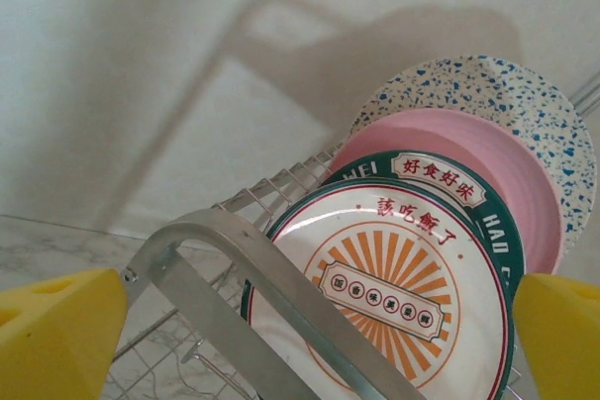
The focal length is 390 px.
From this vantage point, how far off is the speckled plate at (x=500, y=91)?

39.2 centimetres.

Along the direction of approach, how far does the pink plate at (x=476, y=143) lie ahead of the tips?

21.8 centimetres.

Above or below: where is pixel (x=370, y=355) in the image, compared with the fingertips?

Below.

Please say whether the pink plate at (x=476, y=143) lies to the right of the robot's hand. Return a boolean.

True

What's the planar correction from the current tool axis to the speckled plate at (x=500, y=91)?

Right 18.1 centimetres / down 5.0 centimetres.

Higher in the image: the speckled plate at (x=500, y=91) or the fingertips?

The speckled plate at (x=500, y=91).

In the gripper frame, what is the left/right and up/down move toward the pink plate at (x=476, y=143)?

Right 12.6 centimetres / down 6.2 centimetres.

